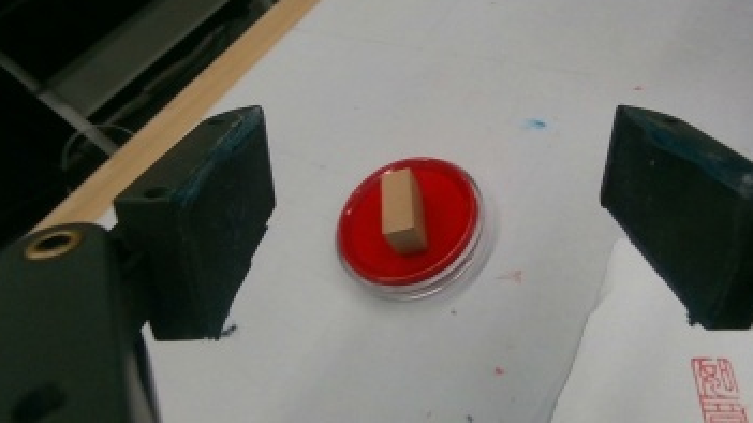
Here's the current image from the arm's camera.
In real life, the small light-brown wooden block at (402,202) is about 3.9 cm long.
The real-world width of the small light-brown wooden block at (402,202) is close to 1.8 cm.
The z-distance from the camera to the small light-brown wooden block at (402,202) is 21.8 cm.
